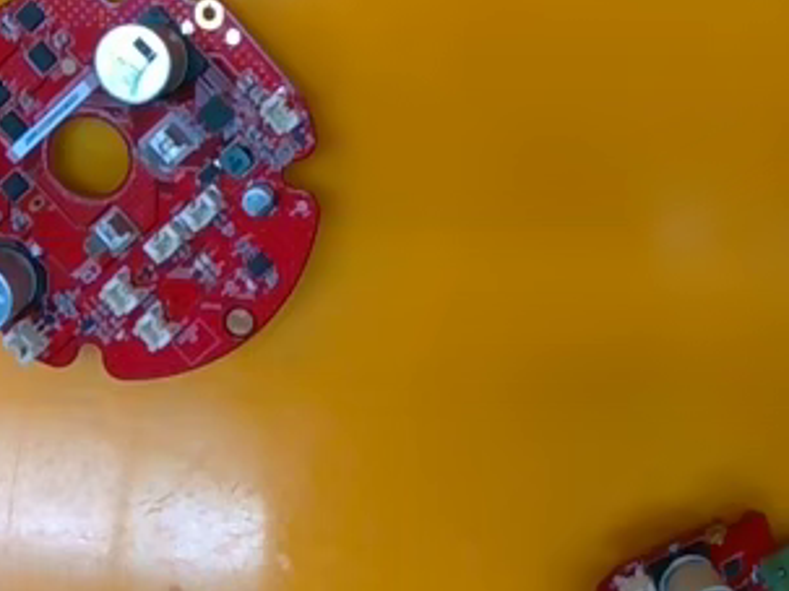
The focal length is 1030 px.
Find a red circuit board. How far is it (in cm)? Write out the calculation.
Location: (225, 282)
Opposite edges: (27, 254), (264, 55)
Size in the image = sqrt((264 - 27)^2 + (254 - 55)^2) = 309 px
Actual size ≈ 7.2 cm
Distance = focal length * actual size / size in the image = 1030 * 7.2 / 309 = 24.0 cm
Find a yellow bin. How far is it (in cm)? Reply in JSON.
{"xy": [641, 102], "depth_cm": 23.6}
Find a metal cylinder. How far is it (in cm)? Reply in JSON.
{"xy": [691, 589], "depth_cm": 26.4}
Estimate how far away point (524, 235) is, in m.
0.247
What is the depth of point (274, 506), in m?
0.274
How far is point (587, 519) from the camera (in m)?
0.279
